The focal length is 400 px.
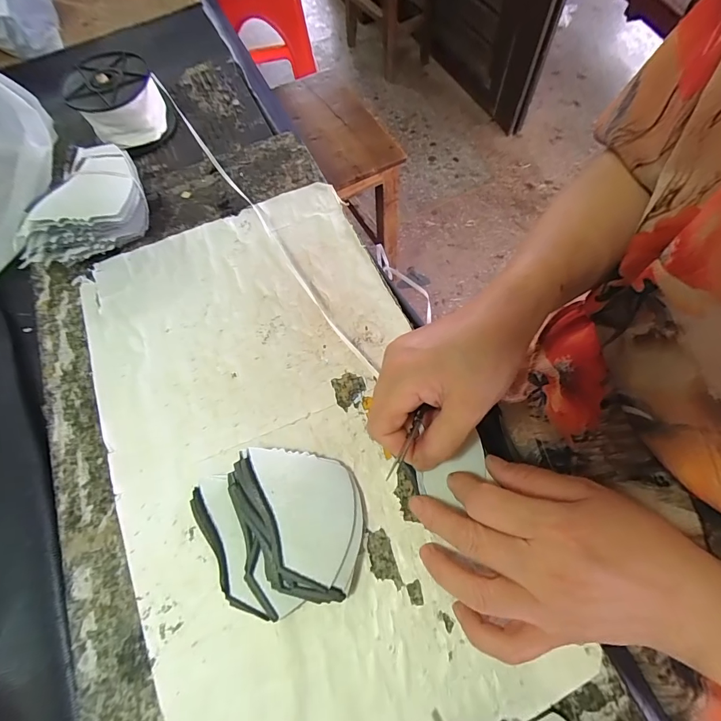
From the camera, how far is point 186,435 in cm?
30.1

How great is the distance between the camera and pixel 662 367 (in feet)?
0.83

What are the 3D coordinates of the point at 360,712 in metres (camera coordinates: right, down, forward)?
(0.000, 0.203, 0.228)

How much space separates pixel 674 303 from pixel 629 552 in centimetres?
14.7

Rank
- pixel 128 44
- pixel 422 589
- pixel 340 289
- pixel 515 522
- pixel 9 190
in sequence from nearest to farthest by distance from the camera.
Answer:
pixel 515 522 → pixel 422 589 → pixel 340 289 → pixel 9 190 → pixel 128 44

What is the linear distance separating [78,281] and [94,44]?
1.583ft

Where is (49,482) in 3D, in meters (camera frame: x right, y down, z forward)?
(-0.231, 0.090, 0.294)

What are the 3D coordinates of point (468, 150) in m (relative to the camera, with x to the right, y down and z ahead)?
(0.405, -0.789, 1.484)

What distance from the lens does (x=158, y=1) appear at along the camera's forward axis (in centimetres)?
60.9

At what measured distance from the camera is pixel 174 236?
0.39m

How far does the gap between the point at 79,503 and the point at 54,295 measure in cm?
19.7

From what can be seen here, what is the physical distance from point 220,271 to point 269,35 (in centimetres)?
165.6

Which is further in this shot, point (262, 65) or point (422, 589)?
point (262, 65)

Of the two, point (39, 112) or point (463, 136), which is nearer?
point (39, 112)

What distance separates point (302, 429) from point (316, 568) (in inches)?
3.79

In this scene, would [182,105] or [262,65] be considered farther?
[262,65]

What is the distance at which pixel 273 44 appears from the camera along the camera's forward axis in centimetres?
153.4

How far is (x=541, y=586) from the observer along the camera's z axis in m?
0.20

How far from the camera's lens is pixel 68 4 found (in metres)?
0.62

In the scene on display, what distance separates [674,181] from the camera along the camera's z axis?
252mm

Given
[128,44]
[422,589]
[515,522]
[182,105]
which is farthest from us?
[128,44]

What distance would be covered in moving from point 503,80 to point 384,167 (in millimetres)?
989

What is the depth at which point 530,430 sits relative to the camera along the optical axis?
0.37 m
